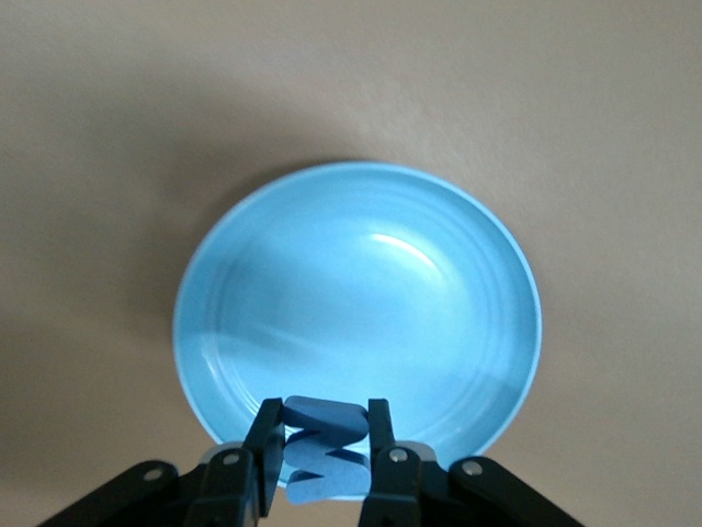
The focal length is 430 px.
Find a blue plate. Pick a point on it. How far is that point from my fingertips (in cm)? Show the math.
Where the fingertips would meet: at (325, 419), depth ~ 16.4 cm
Blue plate: at (354, 282), depth ~ 23.8 cm
Ahead = object depth - fingertip depth = 23.8 - 16.4 = 7.4 cm
Right of the fingertips ~ 1.2 cm
Down from the fingertips ~ -5.0 cm
Total distance = sqrt(ahead**2 + right**2 + down**2) = sqrt(7.4**2 + 1.2**2 + (-5.0)**2) = 9.0 cm
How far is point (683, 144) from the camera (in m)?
0.231
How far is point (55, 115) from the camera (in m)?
0.211
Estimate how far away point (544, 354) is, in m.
0.261
